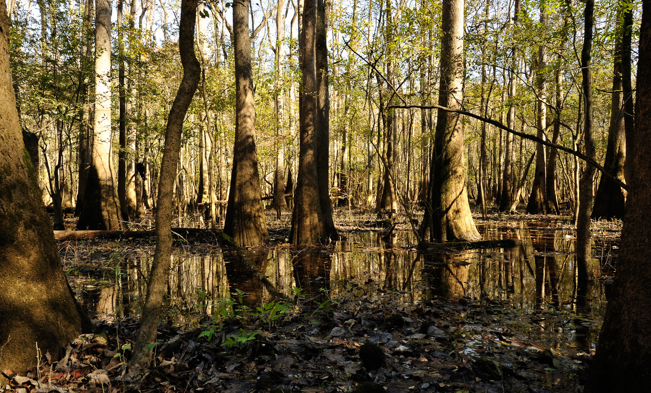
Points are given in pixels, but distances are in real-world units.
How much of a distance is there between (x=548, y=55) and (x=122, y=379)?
17461 millimetres

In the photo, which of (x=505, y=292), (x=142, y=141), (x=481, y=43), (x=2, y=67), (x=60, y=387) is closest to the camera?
(x=60, y=387)

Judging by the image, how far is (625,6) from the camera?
6.19m

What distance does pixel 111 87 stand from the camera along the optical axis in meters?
12.1

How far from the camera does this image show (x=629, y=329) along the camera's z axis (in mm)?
1939

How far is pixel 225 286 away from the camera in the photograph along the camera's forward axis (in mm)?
5629

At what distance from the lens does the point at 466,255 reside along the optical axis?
26.7 ft

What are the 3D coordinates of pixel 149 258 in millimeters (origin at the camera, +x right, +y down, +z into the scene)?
(-3815, 1352, 8148)

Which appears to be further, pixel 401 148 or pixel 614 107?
pixel 401 148

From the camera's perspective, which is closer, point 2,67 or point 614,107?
point 2,67

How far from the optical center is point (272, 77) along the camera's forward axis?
20734 mm

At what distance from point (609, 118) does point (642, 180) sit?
19.7 m

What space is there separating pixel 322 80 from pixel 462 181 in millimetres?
5425

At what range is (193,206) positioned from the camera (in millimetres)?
20938

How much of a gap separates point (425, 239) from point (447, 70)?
13.9 feet

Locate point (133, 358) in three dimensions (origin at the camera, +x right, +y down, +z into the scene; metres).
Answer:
(-1.29, 1.09, 2.51)

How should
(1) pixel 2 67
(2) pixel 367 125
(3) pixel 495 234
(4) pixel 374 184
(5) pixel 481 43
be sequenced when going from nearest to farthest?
(1) pixel 2 67
(5) pixel 481 43
(3) pixel 495 234
(2) pixel 367 125
(4) pixel 374 184

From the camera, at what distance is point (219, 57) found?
22578mm

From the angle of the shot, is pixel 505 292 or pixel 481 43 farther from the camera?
pixel 481 43

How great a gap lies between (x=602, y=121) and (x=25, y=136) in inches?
1320

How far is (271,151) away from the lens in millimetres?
21344

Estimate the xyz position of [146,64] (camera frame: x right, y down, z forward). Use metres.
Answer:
(-7.24, -5.34, 15.20)

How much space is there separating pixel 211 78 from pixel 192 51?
15.4 meters
